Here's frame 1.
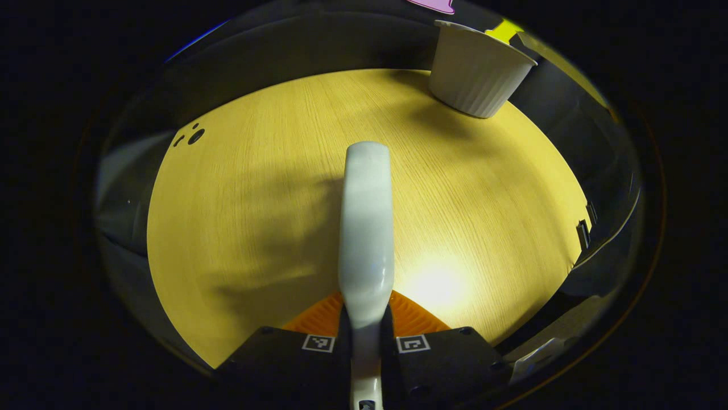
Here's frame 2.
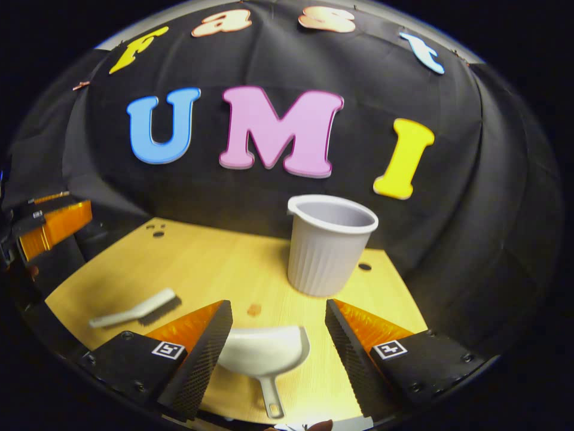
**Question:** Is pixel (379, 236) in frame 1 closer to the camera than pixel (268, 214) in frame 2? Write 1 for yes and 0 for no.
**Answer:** 1

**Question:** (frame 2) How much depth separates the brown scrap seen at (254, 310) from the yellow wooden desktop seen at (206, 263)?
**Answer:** 15.8 cm

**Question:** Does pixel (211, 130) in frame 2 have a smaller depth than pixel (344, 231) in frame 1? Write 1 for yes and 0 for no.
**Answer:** 0

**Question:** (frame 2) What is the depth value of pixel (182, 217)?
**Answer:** 74.7 cm

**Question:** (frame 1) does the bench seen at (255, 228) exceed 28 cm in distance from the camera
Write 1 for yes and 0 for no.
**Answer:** 0

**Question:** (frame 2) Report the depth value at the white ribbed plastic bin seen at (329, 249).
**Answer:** 39.7 cm

